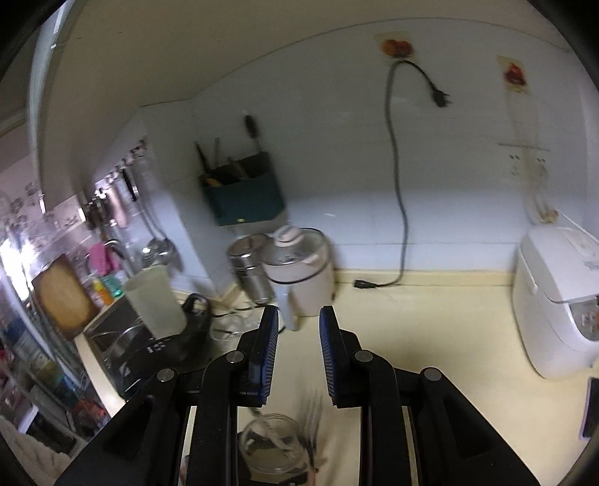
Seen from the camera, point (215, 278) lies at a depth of 687 millimeters.
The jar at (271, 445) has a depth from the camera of 263 millimeters.
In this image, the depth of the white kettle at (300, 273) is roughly 517 millimeters.
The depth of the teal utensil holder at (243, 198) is 578 millimeters.
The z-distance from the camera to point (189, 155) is 562 millimeters.
